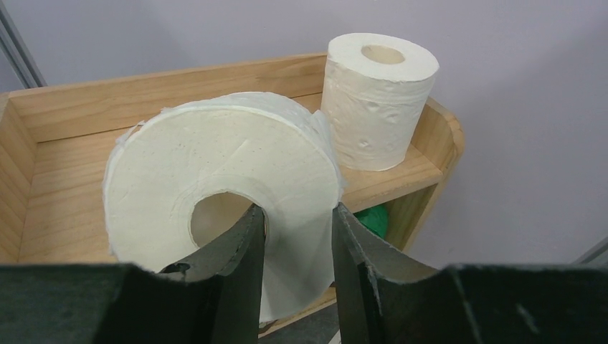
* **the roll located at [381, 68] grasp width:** 9.2 cm
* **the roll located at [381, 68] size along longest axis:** 13.5 cm
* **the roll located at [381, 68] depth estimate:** 26.0 cm
